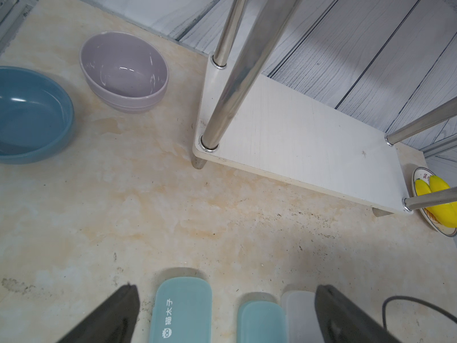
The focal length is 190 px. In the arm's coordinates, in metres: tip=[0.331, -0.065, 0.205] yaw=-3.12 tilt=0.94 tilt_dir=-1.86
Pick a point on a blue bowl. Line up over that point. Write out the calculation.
Blue bowl: pixel (5, 115)
Spot straight below the gripper: (166, 277)
Offset right in the image ~ -0.219 m
Offset up in the image ~ 0.177 m
Image right, in the arm's axes = (cos(yaw), sin(yaw)) = (cos(-3.12), sin(-3.12)) = (-1.000, -0.022)
Image up, in the arm's axes = (-sin(yaw), cos(yaw)) = (0.022, -1.000)
Move = offset right * image right + offset up * image up = -0.219 * (-1.000, -0.022) + 0.177 * (0.022, -1.000) = (0.223, -0.172) m
Target = tip + move = (0.331, -0.065) + (0.223, -0.172) = (0.554, -0.237) m
Distance to move = sqrt(0.223**2 + (-0.172)**2) = 0.282 m
Lined up to begin with (within 0.02 m)? 0.282 >= 0.02, so no
